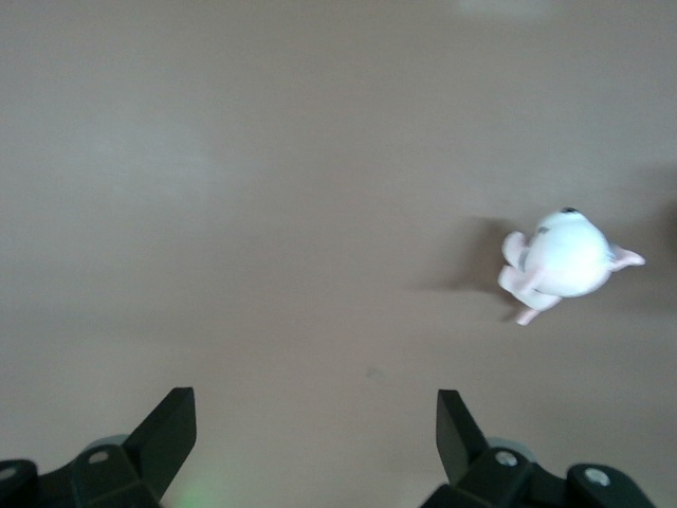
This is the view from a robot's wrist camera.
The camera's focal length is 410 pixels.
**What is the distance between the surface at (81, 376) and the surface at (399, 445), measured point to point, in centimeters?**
~53.6 cm

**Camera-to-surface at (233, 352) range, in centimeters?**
~66.6 cm

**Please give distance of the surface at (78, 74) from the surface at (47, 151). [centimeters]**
~12.7 cm

